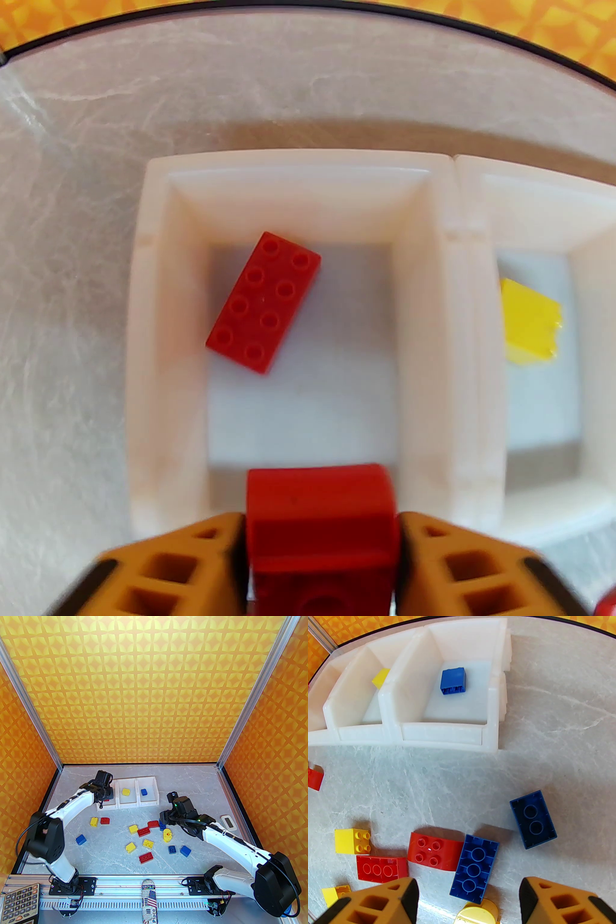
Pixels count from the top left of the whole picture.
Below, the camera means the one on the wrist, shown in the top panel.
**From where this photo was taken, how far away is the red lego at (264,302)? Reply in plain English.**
The range from the camera to the red lego at (264,302) is 19.0 cm.

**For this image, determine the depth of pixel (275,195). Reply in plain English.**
The distance between the lens and pixel (275,195) is 16.2 cm.

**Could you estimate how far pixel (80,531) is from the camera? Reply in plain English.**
The estimated depth of pixel (80,531) from the camera is 18.5 cm.

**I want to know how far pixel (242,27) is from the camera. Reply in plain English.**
Pixel (242,27) is at a depth of 26.0 cm.

